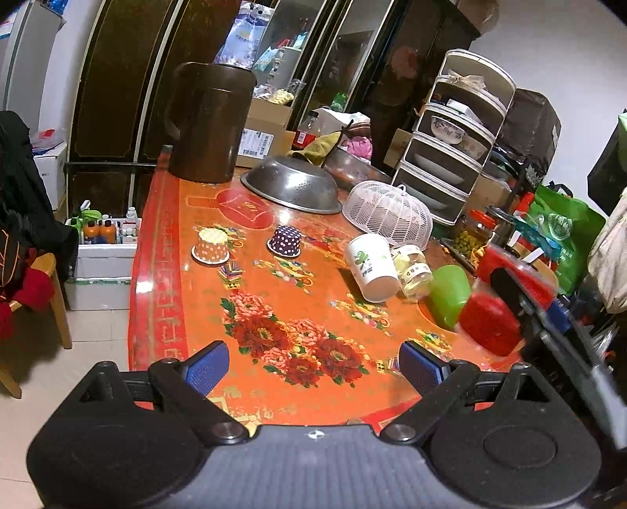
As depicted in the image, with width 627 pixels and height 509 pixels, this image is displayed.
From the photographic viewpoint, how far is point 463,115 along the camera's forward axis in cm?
61.4

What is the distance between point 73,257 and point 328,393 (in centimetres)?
105.5

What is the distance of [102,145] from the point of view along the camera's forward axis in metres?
0.863

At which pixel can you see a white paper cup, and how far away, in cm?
[370, 262], 38.7 cm

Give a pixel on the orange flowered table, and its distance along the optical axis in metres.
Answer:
(219,282), 0.329 metres

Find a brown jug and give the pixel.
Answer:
[207,123]

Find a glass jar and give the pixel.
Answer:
[414, 270]

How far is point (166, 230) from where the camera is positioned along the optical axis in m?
0.377

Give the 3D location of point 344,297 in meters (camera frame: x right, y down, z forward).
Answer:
(0.043, 0.027, 0.397)

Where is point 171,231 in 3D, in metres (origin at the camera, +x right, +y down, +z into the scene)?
(-0.202, -0.066, 0.380)

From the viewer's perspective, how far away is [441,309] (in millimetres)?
418

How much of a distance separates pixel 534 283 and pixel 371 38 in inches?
58.31

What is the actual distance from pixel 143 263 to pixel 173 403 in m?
0.291

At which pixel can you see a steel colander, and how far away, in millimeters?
(291,188), 614 millimeters

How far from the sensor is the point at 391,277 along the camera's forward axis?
14.76 inches

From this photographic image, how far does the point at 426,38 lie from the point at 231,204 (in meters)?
1.531

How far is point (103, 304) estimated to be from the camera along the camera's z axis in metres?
1.043

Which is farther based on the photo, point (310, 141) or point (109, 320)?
point (109, 320)

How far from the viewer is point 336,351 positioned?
0.305 m

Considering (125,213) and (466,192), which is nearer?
(466,192)

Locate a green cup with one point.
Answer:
(449, 296)

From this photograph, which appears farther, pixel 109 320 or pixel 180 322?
pixel 109 320

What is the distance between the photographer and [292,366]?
0.880ft
